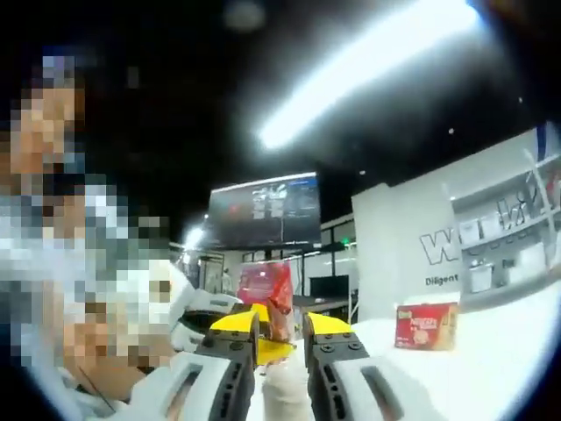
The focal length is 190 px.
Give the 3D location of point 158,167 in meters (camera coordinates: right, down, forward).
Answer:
(-1.971, -0.955, 2.371)

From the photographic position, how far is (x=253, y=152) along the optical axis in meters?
2.263

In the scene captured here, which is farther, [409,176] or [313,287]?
[313,287]

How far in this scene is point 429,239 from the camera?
207.7 cm

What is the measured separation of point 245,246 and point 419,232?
2.632m

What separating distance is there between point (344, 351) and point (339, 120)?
220.9 cm

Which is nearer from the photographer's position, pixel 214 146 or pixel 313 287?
pixel 214 146

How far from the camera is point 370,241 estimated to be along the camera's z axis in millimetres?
2700

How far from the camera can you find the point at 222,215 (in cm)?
93.8

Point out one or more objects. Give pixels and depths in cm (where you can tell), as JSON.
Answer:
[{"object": "screen", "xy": [265, 210], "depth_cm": 86.1}, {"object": "pouch", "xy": [272, 298]}, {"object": "red box", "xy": [426, 326], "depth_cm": 40.3}, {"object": "white table", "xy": [491, 351]}]

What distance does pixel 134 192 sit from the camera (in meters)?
2.862

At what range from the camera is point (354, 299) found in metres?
2.585

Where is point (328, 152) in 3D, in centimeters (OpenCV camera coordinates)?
(61.0, -99.4, 224.6)

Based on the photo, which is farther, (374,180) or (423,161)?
(374,180)

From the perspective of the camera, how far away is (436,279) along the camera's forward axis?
185.5cm

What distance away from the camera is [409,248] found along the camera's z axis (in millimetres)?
2329

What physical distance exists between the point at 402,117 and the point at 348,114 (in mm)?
691

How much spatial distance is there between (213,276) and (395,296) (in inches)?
189.20
